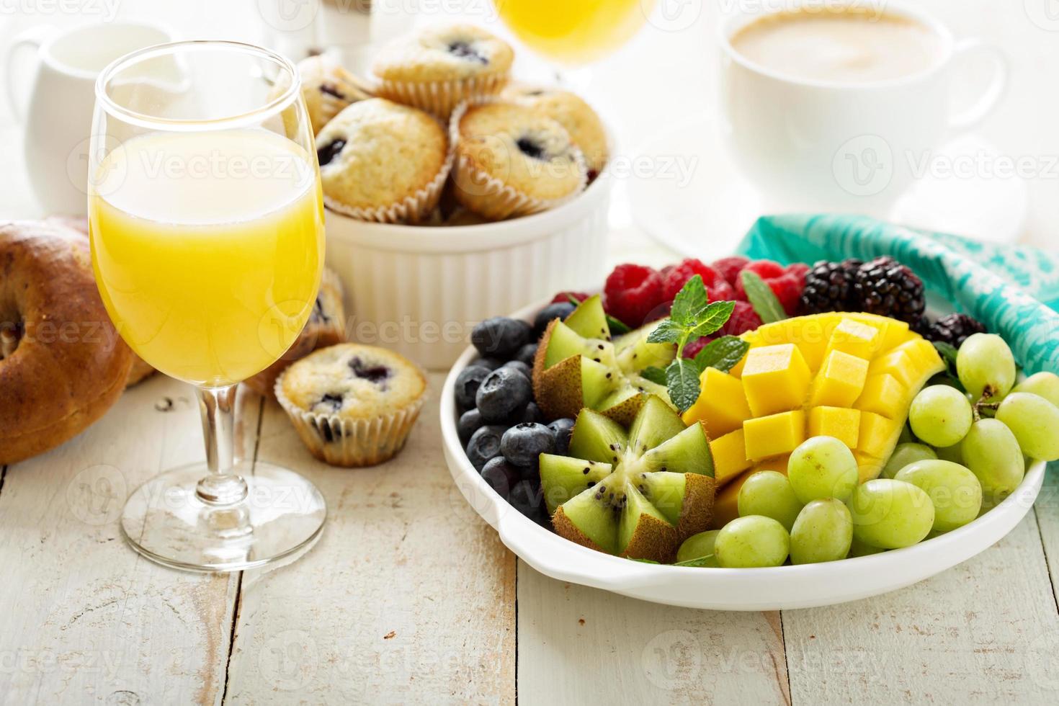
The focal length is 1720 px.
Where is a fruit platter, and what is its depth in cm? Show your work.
Position in the image: (745, 435)
Edge pixels: (445, 431), (1055, 435)
Apparent size = sqrt((1055 - 445)^2 + (435 - 431)^2) = 610 px
Real size: about 21.2 cm
Distance from the camera = focal length * real size / apparent size = 1720 * 21.2 / 610 = 59.8 cm
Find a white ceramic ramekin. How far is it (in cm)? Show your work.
Position in the image: (462, 271)
Edge pixels: (345, 302), (606, 237)
Apparent size = sqrt((606 - 345)^2 + (302 - 237)^2) = 269 px
Real size: about 11.4 cm
Distance from the camera = focal length * real size / apparent size = 1720 * 11.4 / 269 = 72.9 cm
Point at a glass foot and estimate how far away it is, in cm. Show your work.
Position in the image: (220, 525)
Edge pixels: (122, 525), (325, 514)
Apparent size = sqrt((325 - 122)^2 + (525 - 514)^2) = 203 px
Real size: about 7.5 cm
Distance from the camera = focal length * real size / apparent size = 1720 * 7.5 / 203 = 63.5 cm
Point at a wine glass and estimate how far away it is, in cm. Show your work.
Position in the image: (211, 274)
Edge pixels: (194, 42), (228, 566)
Apparent size = sqrt((228 - 194)^2 + (566 - 42)^2) = 525 px
Real size: about 17.5 cm
Distance from the camera = focal length * real size / apparent size = 1720 * 17.5 / 525 = 57.3 cm
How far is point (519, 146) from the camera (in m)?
0.717
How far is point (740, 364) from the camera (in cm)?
61.6
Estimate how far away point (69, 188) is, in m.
0.742
